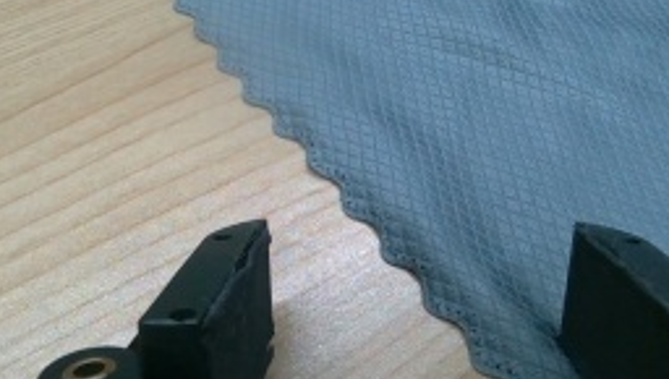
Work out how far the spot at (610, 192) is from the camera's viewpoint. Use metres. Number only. 0.123
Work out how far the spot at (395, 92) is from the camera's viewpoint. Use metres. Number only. 0.142
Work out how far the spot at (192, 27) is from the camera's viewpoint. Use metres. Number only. 0.158
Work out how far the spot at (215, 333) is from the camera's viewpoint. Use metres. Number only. 0.068
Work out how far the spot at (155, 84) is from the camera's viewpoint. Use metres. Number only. 0.146
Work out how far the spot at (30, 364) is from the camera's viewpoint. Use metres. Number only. 0.105
